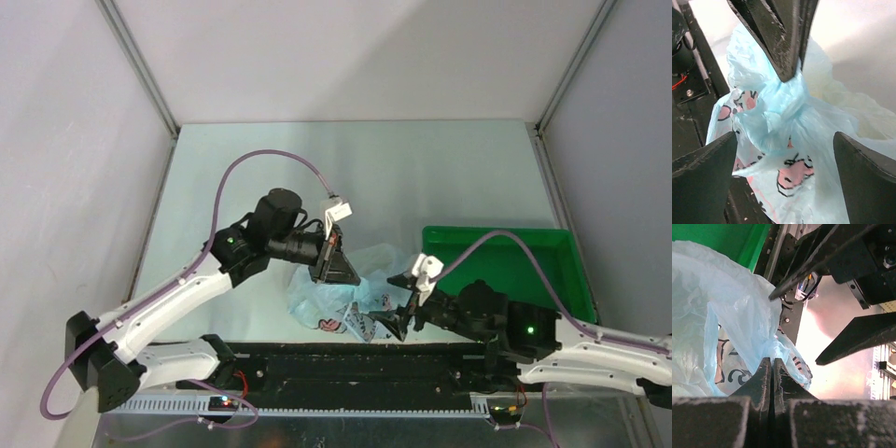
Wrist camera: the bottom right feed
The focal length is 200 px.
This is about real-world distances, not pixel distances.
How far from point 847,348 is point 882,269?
7.3 cm

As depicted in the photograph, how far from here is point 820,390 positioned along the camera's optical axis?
0.508m

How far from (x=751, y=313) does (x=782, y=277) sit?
0.328 meters

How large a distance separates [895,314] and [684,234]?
14.40 inches

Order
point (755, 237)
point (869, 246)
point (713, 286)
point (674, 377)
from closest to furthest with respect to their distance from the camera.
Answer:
point (869, 246) < point (713, 286) < point (674, 377) < point (755, 237)

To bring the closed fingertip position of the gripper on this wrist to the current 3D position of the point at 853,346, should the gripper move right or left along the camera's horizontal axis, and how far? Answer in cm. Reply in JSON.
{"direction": "right", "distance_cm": 7.0}

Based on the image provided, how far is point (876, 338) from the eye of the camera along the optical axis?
0.580ft

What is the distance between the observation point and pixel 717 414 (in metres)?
0.032

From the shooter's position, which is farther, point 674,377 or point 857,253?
point 674,377

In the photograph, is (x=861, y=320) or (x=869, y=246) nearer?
(x=869, y=246)

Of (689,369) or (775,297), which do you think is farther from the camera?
(689,369)

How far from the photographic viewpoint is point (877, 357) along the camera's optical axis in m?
0.716

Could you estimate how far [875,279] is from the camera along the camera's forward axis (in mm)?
201

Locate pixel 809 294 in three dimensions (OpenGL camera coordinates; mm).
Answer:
(66, 109, -533)

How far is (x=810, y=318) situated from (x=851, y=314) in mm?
196

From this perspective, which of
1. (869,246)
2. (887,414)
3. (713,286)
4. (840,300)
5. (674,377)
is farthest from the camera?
(840,300)

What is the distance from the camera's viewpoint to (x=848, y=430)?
1.23 inches

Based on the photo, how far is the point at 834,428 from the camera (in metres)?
0.031

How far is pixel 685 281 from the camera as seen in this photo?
198mm

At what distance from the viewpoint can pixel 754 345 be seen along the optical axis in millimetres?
167

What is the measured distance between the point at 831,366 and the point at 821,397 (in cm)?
9.0

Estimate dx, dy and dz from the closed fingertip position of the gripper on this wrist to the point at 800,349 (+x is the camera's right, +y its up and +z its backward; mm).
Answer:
(47, -13, -340)

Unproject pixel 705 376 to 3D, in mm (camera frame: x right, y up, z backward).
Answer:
(-85, -43, -212)

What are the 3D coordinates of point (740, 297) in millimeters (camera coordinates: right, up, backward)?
(-40, 34, -178)

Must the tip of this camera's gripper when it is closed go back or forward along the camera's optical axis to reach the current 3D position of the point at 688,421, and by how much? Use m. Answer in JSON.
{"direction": "back", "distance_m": 0.118}

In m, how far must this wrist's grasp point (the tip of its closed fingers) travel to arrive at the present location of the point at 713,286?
0.097

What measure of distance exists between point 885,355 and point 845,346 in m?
0.654
